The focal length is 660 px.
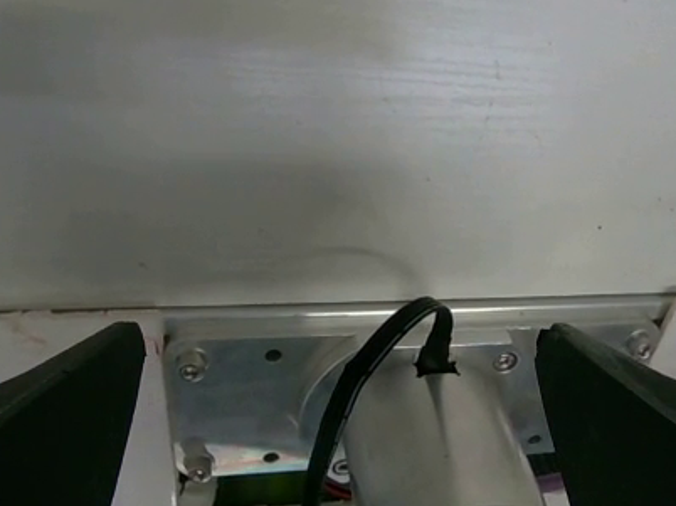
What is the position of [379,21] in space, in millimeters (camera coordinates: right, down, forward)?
(12, -67, 189)

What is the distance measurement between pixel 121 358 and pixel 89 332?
0.11m

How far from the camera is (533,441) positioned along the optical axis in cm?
26.6

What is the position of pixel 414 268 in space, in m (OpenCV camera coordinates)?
(0.028, 0.005, 0.245)

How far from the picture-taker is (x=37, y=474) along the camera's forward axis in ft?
0.33

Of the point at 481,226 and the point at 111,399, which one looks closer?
the point at 111,399

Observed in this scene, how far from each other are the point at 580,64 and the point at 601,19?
0.01m

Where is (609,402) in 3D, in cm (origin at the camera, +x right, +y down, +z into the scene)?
(4.4, 2.4, 10.7)

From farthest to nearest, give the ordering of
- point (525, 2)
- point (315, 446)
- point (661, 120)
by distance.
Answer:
point (315, 446) → point (661, 120) → point (525, 2)

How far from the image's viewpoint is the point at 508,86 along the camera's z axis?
206mm

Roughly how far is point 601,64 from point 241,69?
0.11 m

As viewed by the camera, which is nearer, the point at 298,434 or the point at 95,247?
the point at 95,247

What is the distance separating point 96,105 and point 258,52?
0.05m

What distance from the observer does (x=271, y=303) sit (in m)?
0.25

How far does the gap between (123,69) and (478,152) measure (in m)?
0.11

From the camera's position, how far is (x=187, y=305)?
0.24 metres

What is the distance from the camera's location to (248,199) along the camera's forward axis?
0.22 m

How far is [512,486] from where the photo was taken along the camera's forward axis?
21.2 centimetres

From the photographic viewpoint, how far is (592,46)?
0.20 metres

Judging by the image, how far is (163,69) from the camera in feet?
0.62

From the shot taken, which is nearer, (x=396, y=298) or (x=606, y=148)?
(x=606, y=148)

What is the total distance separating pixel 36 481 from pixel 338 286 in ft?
0.50

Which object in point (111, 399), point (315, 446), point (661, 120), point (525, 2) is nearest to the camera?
point (111, 399)
